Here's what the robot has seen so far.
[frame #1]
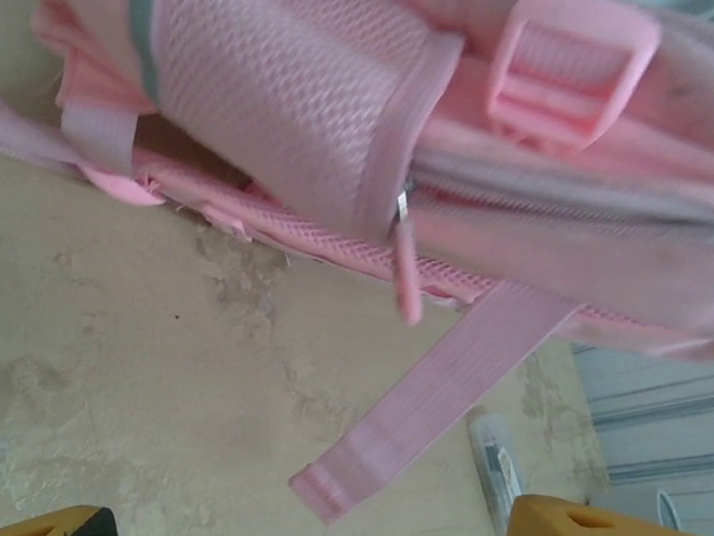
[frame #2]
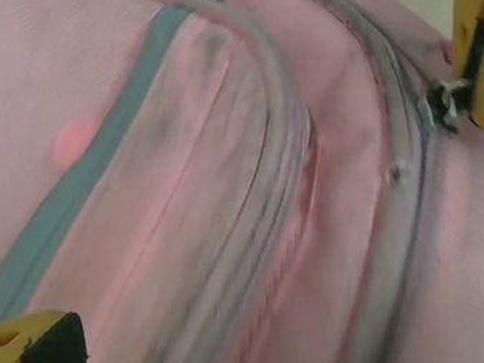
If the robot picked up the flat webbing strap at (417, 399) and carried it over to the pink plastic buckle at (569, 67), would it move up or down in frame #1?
up
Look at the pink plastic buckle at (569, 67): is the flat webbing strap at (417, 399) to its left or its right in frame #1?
left
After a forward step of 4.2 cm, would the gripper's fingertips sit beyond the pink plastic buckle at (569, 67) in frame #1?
no
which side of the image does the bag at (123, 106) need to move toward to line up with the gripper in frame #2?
right
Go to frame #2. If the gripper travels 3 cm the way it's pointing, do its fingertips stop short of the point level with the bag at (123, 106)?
yes
